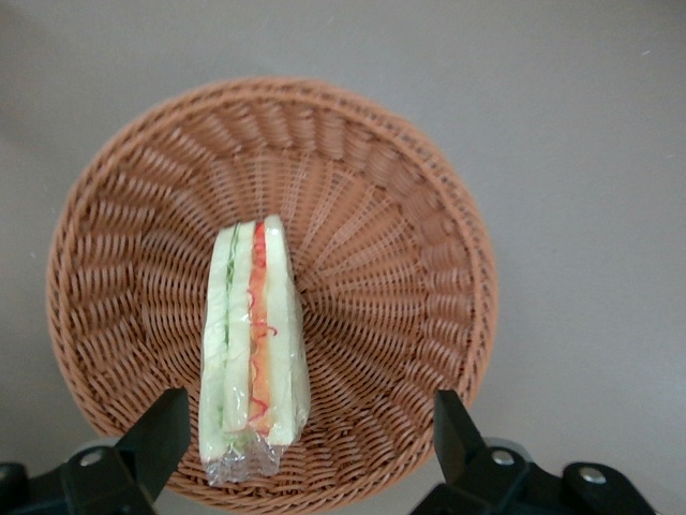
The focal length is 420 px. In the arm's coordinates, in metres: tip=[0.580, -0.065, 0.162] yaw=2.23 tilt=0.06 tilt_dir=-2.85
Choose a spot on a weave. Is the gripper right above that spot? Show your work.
Weave: at (375, 279)
Where the gripper would land: (324, 312)
Offset right in the image ~ 0.038 m
Offset up in the image ~ 0.025 m
Image right, in the arm's axes = (cos(yaw), sin(yaw)) = (cos(2.23), sin(2.23)) = (-0.612, 0.790)
Image up, in the arm's axes = (-sin(yaw), cos(yaw)) = (-0.790, -0.612)
Move = offset right * image right + offset up * image up = 0.038 * (-0.612, 0.790) + 0.025 * (-0.790, -0.612) = (-0.043, 0.015) m
Target = tip + move = (0.580, -0.065) + (-0.043, 0.015) = (0.537, -0.050) m
Distance to move = sqrt((-0.043)**2 + 0.015**2) = 0.046 m
Lined up (within 0.02 m)? 0.046 >= 0.02, so no
